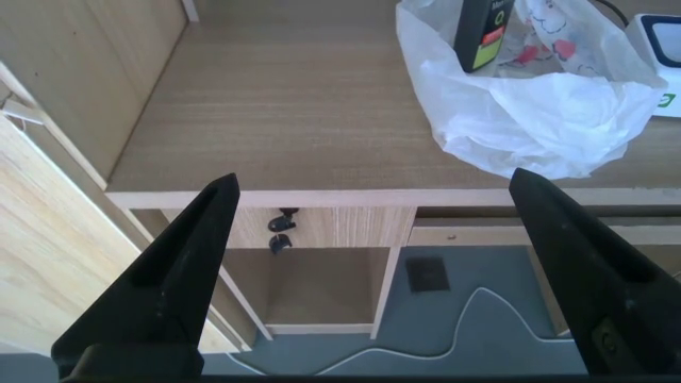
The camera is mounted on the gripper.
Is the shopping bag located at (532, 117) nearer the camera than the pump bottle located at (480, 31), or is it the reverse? the shopping bag
